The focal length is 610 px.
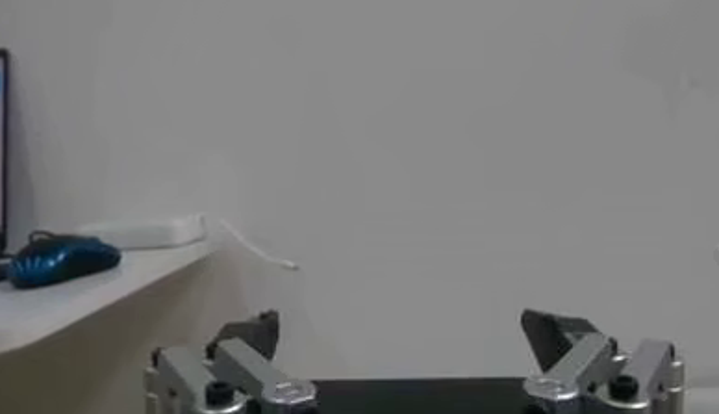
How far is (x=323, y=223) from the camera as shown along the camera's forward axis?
68.4 cm

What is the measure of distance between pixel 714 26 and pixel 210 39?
533mm

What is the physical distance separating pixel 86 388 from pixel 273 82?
429mm

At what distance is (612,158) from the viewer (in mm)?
636

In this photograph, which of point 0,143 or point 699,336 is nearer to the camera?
point 699,336

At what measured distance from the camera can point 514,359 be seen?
676 millimetres

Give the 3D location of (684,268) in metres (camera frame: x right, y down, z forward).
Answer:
(0.342, 0.064, 0.640)

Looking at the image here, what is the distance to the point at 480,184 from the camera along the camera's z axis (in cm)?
65.7

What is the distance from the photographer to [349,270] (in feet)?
2.254

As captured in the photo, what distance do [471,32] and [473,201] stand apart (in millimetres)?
179

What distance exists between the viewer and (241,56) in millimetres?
675

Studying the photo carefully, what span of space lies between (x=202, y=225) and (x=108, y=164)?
14.0 cm

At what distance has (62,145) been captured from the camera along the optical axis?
28.04 inches

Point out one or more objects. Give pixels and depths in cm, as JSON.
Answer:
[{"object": "blue mouse", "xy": [62, 258], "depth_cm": 49.7}]

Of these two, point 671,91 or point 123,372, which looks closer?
point 671,91

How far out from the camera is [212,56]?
0.680 metres

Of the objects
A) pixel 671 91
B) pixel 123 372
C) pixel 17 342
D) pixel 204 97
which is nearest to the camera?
pixel 17 342

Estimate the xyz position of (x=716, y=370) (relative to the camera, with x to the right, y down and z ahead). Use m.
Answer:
(0.378, 0.172, 0.647)
